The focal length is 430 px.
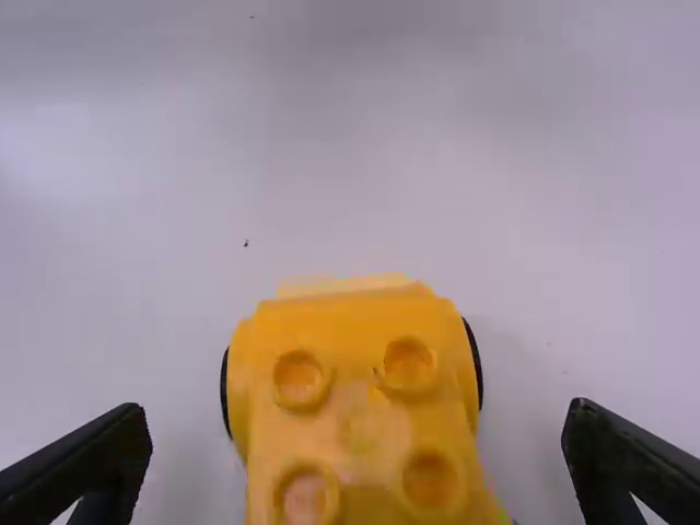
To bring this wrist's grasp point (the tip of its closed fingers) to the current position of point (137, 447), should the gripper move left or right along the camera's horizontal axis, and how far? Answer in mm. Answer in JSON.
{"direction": "left", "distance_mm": 46}

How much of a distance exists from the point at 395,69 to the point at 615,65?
0.345ft

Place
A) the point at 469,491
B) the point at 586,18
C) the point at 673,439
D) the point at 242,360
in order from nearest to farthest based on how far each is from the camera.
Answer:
the point at 469,491
the point at 242,360
the point at 673,439
the point at 586,18

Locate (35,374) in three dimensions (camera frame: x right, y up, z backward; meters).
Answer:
(-0.097, -0.033, -0.131)

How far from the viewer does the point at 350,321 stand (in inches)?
3.40

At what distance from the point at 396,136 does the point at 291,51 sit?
0.295 ft

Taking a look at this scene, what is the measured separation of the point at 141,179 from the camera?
17.8 cm

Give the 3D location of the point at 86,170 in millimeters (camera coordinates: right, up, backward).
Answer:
(-114, 42, -184)

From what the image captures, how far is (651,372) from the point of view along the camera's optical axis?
0.120 m

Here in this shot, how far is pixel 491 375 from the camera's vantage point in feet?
0.402

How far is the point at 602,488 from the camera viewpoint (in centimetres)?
8.2

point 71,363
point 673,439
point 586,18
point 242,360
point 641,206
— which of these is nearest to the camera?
point 242,360

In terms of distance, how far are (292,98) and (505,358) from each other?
0.151m

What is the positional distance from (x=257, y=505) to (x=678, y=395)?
11.5 cm

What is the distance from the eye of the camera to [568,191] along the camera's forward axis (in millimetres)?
160

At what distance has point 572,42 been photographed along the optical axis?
0.711 feet

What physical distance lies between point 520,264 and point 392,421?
8.9 cm

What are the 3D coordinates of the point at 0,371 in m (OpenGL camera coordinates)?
(-0.109, -0.032, -0.132)

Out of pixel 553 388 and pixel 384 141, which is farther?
pixel 384 141

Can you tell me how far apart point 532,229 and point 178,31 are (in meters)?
0.229

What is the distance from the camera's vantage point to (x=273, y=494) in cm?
6.9

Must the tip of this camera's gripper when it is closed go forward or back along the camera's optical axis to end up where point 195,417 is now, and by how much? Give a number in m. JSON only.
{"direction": "forward", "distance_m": 0.026}

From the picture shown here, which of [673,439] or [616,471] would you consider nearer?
[616,471]

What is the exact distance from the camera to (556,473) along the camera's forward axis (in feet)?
0.352

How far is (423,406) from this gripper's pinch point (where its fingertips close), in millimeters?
24

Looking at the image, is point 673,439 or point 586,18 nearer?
point 673,439

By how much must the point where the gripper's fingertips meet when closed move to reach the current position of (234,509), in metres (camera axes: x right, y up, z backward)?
(-0.030, -0.026, -0.012)
